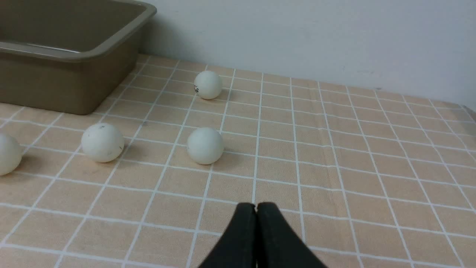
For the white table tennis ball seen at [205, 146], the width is 3.8 centimeters.
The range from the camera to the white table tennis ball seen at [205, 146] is 34.6 centimeters.
